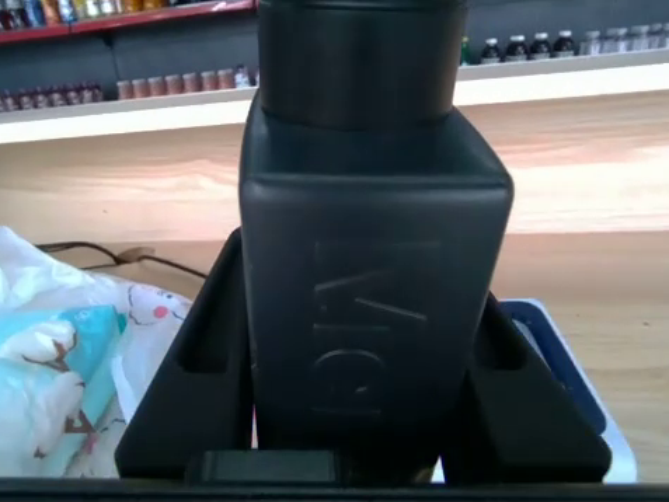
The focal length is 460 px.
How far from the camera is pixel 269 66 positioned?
6.4cm

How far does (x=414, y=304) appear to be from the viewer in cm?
6.4

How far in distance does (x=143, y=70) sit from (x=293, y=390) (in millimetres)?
2258

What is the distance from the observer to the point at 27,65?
1993 mm

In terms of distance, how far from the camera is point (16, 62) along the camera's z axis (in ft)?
6.523

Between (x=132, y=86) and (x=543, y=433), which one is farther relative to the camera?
(x=132, y=86)

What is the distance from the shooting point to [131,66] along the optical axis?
1.989 meters

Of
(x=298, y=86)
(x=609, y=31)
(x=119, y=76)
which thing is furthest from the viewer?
(x=119, y=76)

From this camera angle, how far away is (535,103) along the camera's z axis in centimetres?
45.3

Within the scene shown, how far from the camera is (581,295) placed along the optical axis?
0.407 meters

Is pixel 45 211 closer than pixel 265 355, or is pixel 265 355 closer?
pixel 265 355

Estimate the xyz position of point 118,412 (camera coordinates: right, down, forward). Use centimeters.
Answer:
(-14.1, 10.6, 28.7)

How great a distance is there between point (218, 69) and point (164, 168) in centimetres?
161.4

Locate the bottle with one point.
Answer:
[540, 48]

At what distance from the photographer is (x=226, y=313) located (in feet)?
0.304

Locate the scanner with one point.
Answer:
(574, 355)

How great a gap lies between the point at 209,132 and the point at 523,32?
5.380 ft

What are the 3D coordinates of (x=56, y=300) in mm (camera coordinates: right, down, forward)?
(-209, 38, 328)
